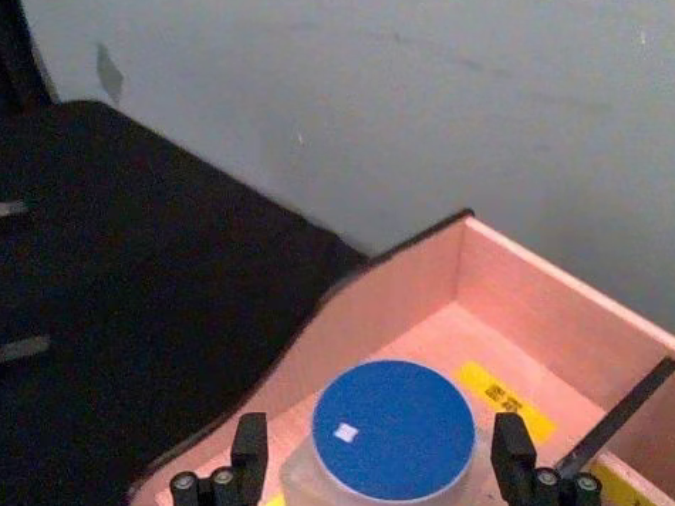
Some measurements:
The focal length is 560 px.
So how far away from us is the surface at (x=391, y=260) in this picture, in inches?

9.6 inches

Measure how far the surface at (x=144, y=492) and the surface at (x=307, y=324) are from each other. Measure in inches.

3.6 inches

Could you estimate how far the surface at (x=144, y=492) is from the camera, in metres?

0.219 metres

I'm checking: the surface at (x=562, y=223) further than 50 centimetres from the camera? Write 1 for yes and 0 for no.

0

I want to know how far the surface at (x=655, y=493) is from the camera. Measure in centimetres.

17.1 centimetres

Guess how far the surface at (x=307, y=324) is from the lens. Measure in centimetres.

23.0 centimetres

